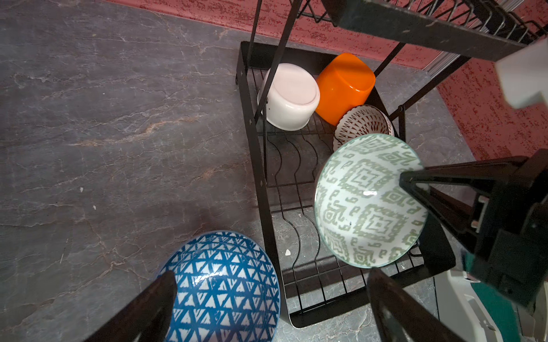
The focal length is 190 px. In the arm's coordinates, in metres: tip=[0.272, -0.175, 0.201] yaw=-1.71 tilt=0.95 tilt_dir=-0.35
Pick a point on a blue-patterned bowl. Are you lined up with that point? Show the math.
Blue-patterned bowl: at (227, 301)
Spot straight below the gripper: (233, 276)
Offset right in the image ≈ -0.005 m
Offset up in the image ≈ -0.023 m
Image right, in the arm's axes = (cos(yaw), sin(yaw)) = (cos(-1.71), sin(-1.71)) = (-0.139, -0.990)
Image up, in the arm's axes = (-sin(yaw), cos(yaw)) = (0.990, -0.139)
Move = offset right × image right + offset up × image up = -0.005 × (-0.139, -0.990) + (-0.023) × (0.990, -0.139) = (-0.022, 0.008) m
Target = tip + move = (0.272, -0.175) + (-0.022, 0.008) = (0.250, -0.167) m
Length of the move = √((-0.022)² + 0.008²) = 0.023 m
Lined up (within 0.02 m)? 0.023 ≥ 0.02, so no
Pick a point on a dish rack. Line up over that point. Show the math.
Dish rack: at (324, 287)
Spot straight below the gripper: (233, 276)
Offset right in the image ≈ 0.140 m
Offset up in the image ≈ -0.017 m
Image right, in the arm's axes = (cos(yaw), sin(yaw)) = (cos(-1.71), sin(-1.71)) = (-0.139, -0.990)
Image up, in the arm's axes = (-sin(yaw), cos(yaw)) = (0.990, -0.139)
Move = offset right × image right + offset up × image up = 0.140 × (-0.139, -0.990) + (-0.017) × (0.990, -0.139) = (-0.036, -0.136) m
Target = tip + move = (0.272, -0.175) + (-0.036, -0.136) = (0.236, -0.311) m
Length of the move = √((-0.036)² + (-0.136)²) = 0.141 m
Lined up to begin with (within 0.02 m)? 0.141 ≥ 0.02, so no
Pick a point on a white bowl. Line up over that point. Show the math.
White bowl: at (294, 93)
Spot straight below the gripper: (233, 276)
Offset right in the image ≈ 0.074 m
Offset up in the image ≈ 0.250 m
Image right, in the arm's axes = (cos(yaw), sin(yaw)) = (cos(-1.71), sin(-1.71)) = (-0.139, -0.990)
Image up, in the arm's axes = (-sin(yaw), cos(yaw)) = (0.990, -0.139)
Move = offset right × image right + offset up × image up = 0.074 × (-0.139, -0.990) + 0.250 × (0.990, -0.139) = (0.237, -0.108) m
Target = tip + move = (0.272, -0.175) + (0.237, -0.108) = (0.509, -0.283) m
Length of the move = √(0.237² + (-0.108)²) = 0.260 m
Lined up to begin with (within 0.02 m)? 0.260 ≥ 0.02, so no
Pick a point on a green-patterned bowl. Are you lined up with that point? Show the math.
Green-patterned bowl: at (370, 217)
Spot straight below the gripper: (233, 276)
Offset right in the image ≈ 0.143 m
Offset up in the image ≈ 0.055 m
Image right, in the arm's axes = (cos(yaw), sin(yaw)) = (cos(-1.71), sin(-1.71)) = (-0.139, -0.990)
Image up, in the arm's axes = (-sin(yaw), cos(yaw)) = (0.990, -0.139)
Move = offset right × image right + offset up × image up = 0.143 × (-0.139, -0.990) + 0.055 × (0.990, -0.139) = (0.035, -0.149) m
Target = tip + move = (0.272, -0.175) + (0.035, -0.149) = (0.307, -0.324) m
Length of the move = √(0.035² + (-0.149)²) = 0.153 m
Lined up (within 0.02 m)? 0.153 ≥ 0.02, so no
